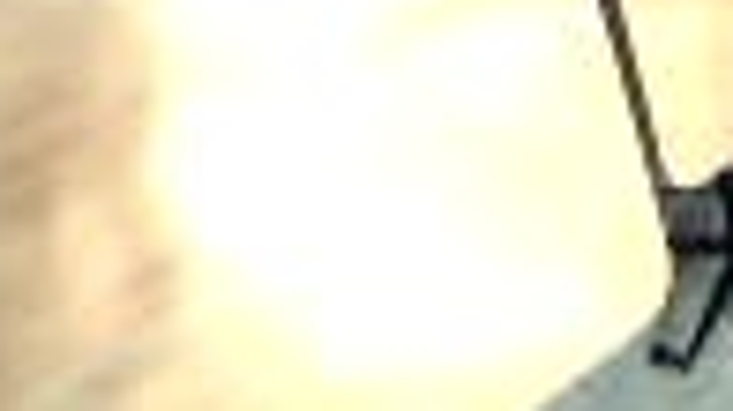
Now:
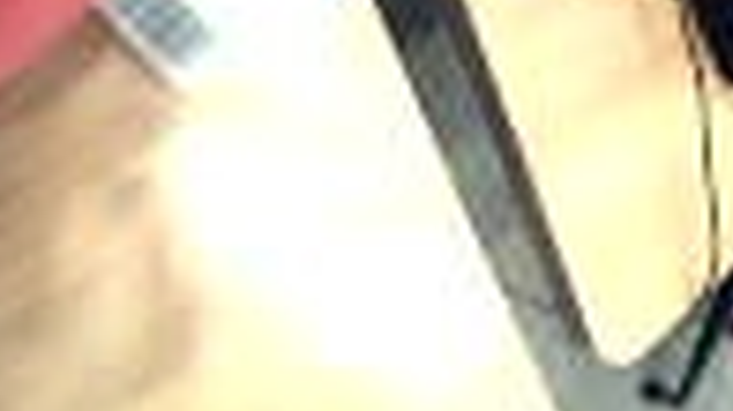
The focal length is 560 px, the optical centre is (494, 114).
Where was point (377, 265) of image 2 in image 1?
[541, 12]
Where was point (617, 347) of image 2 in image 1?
[678, 175]
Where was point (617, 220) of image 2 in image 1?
[682, 66]
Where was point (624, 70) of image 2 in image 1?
out of view
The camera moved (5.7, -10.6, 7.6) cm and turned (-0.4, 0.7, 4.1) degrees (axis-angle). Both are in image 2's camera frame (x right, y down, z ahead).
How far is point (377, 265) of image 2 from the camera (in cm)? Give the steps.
Match in image 1: (541, 12)
Lens distortion: small
With the camera's turn undone = (541, 12) rotated by (0.4, -0.7, -4.1) degrees = (527, 5)
Disparity in y = 5 - 265 = -260 px
Pixels from centre = 5 - 114 = -109 px
Depth = (focal length * move down - pixels from centre * move ahead) / disparity = (560 * (-10.6) - (-109) * 7.6) / (-260) = (-5936 - (-828.4)) / (-260) = -5107.6 / (-260) = 19.6 cm
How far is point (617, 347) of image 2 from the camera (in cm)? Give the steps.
Match in image 1: (678, 175)
Lens distortion: too large to triangulate
Depth by eye ≈ 30.5 cm
